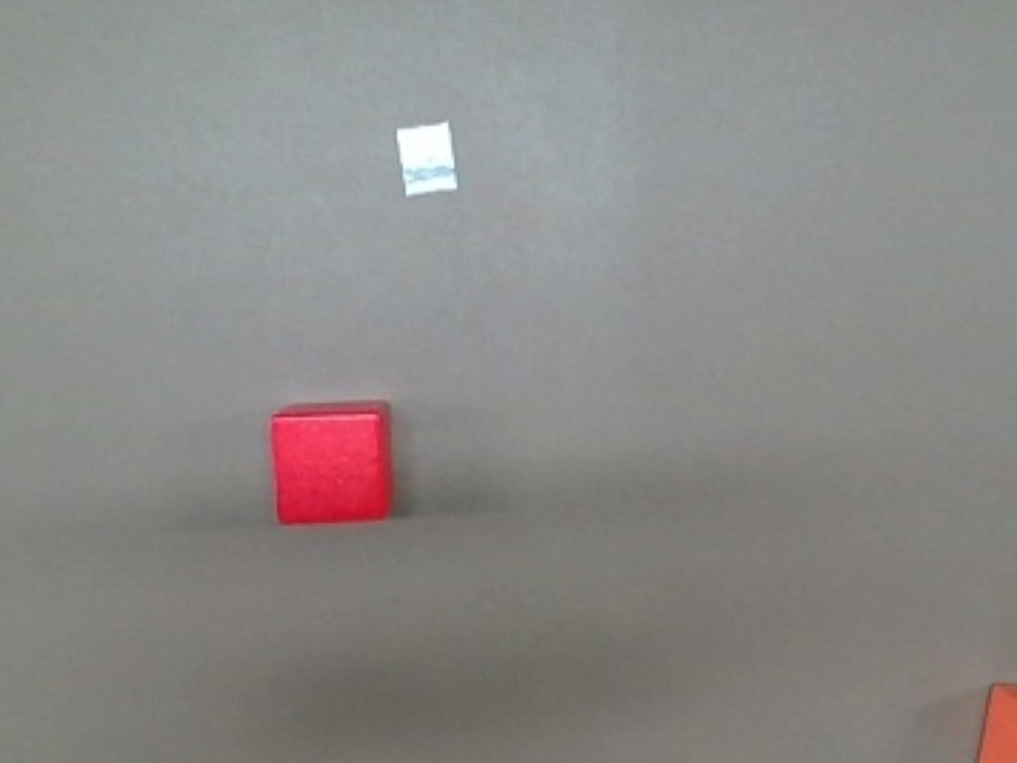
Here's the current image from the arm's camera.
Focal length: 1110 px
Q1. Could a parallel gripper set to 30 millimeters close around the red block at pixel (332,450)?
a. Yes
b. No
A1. b

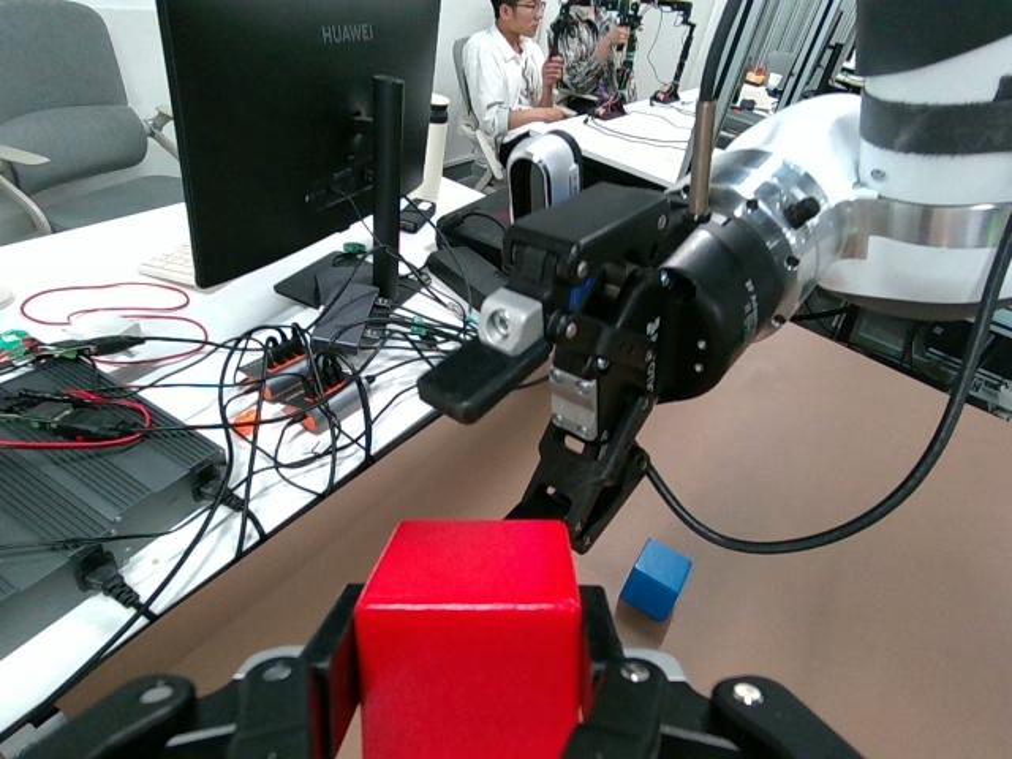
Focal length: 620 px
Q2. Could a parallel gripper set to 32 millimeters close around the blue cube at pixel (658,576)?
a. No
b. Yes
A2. a

